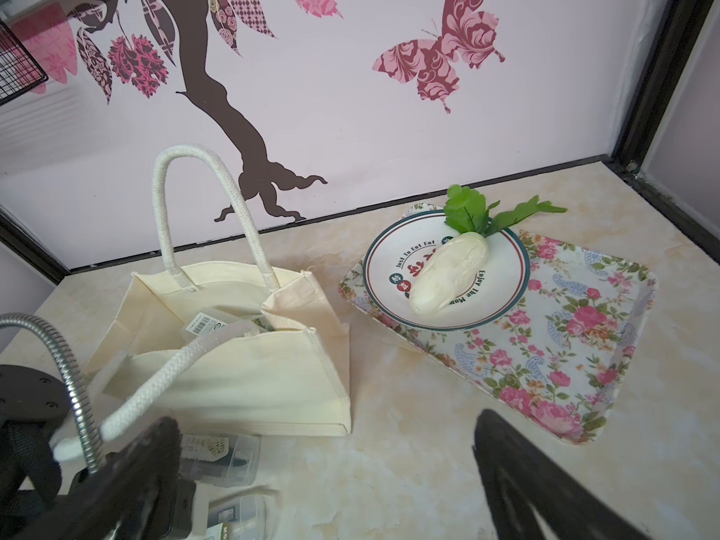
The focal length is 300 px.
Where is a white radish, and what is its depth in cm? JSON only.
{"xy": [447, 276], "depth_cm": 34.8}
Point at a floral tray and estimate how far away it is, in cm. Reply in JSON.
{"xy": [549, 358], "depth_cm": 30.6}
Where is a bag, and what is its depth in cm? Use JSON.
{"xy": [270, 383], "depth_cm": 27.4}
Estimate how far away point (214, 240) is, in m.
0.666
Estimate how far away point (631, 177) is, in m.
0.462
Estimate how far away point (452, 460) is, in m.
0.276
